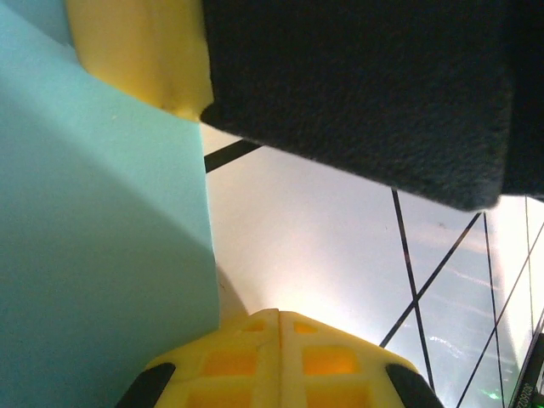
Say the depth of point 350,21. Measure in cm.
3.3 cm
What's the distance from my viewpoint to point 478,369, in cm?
22.8 cm
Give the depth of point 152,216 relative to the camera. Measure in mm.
73 mm
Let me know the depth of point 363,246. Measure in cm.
12.7 cm
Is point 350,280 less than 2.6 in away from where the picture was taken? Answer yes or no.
no
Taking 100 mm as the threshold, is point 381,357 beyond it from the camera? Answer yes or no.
no
